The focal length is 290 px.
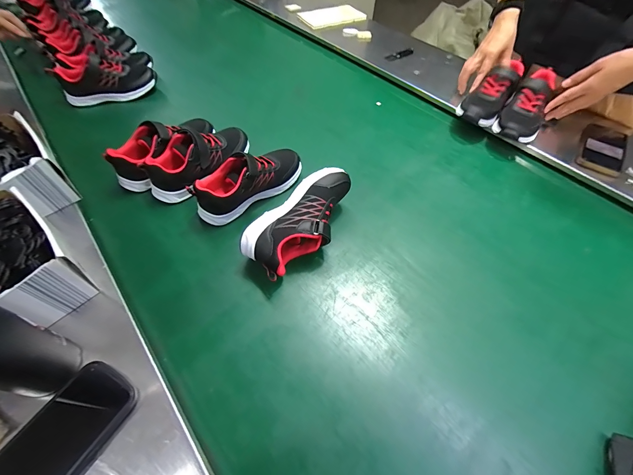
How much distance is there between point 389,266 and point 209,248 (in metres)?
0.297

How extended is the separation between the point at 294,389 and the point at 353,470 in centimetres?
10.6

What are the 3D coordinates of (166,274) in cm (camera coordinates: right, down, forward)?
(-23.5, 5.8, 46.0)

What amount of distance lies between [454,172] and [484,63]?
11.33 inches

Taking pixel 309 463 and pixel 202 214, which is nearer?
pixel 309 463

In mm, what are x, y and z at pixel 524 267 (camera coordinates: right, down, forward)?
(334, 48, 470)

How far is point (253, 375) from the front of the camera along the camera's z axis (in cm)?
37.5

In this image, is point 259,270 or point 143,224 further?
point 143,224

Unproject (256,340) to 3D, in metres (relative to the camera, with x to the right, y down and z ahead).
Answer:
(-0.082, 0.141, 0.401)

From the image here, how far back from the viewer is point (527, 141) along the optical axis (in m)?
0.613

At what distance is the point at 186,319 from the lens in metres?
0.417

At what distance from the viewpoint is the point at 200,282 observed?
455mm

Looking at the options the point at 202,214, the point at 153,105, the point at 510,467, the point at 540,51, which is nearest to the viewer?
the point at 510,467

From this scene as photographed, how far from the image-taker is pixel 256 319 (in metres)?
0.420

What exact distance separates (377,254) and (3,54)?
1.065 metres

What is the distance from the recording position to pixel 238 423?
1.123ft

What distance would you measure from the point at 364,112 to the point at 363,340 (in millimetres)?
545

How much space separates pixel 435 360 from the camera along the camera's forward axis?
1.266 ft

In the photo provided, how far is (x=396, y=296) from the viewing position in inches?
17.38

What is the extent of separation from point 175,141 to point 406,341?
0.513m

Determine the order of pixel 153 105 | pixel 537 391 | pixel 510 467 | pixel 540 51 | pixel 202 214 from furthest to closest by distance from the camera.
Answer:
pixel 153 105, pixel 540 51, pixel 202 214, pixel 537 391, pixel 510 467

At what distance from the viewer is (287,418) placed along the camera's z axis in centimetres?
34.9

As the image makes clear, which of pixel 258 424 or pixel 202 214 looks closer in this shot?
pixel 258 424
